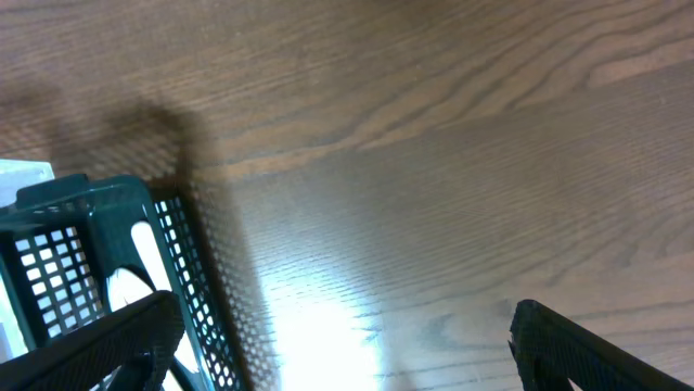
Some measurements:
how much distance between gripper fingers and the black basket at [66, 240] Answer: Something like 33.4 centimeters.
